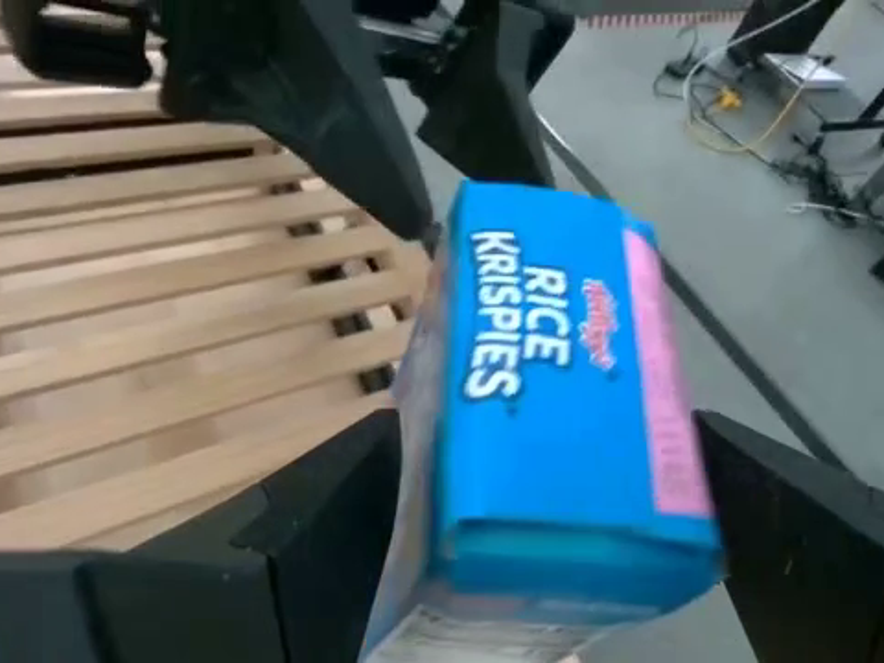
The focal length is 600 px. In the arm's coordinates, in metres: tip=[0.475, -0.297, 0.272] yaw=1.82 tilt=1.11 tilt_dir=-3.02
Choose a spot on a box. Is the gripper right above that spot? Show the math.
Box: pixel (555, 542)
Where the gripper would land: (549, 437)
Gap right in the image ≈ -0.009 m
Gap up in the image ≈ -0.030 m
Image right, in the arm's axes = (cos(yaw), sin(yaw)) = (cos(1.82), sin(1.82)) = (-0.247, 0.969)
Image up, in the arm's axes = (-sin(yaw), cos(yaw)) = (-0.969, -0.247)
Move = gap right × image right + gap up × image up = -0.009 × (-0.247, 0.969) + (-0.030) × (-0.969, -0.247) = (0.031, -0.001) m
Target = tip + move = (0.475, -0.297) + (0.031, -0.001) = (0.506, -0.298) m
Distance to move = √(0.031² + (-0.001)²) = 0.031 m
Lined up (within 0.02 m)? 0.031 ≥ 0.02, so no
